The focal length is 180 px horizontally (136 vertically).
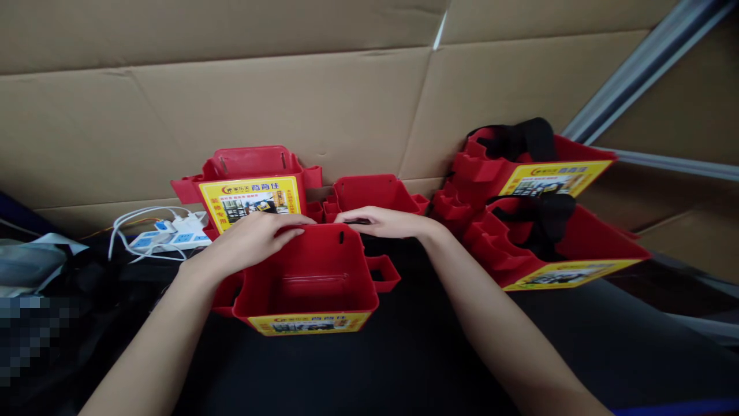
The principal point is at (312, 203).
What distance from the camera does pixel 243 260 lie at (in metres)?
0.18

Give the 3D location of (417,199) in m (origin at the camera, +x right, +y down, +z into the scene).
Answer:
(0.225, -0.011, 0.396)

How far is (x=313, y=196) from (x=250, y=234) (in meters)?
0.25

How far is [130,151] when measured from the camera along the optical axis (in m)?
0.35

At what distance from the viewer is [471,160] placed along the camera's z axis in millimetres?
304

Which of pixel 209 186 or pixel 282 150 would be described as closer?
pixel 209 186

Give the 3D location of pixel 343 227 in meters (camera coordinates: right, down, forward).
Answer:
(0.040, 0.041, 0.247)

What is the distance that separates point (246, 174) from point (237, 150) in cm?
5.7

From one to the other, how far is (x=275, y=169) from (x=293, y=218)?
0.18m

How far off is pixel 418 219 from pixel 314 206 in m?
0.19

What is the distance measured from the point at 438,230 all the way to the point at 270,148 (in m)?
0.30

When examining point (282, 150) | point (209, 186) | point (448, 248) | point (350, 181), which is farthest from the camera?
point (350, 181)

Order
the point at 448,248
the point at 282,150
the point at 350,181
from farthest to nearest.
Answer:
the point at 350,181
the point at 282,150
the point at 448,248

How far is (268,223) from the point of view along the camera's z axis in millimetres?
186

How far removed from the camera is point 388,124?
0.32 meters

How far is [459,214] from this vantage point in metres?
0.36

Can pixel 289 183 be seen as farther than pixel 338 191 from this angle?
No

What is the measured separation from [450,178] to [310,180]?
1.047ft

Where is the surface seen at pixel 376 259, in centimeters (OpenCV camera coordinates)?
(8.4, 9.8, 24.4)

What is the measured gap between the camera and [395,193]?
42.1cm

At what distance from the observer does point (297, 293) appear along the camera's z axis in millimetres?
315

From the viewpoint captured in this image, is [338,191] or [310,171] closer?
[310,171]

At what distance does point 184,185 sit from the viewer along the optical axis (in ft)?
0.81
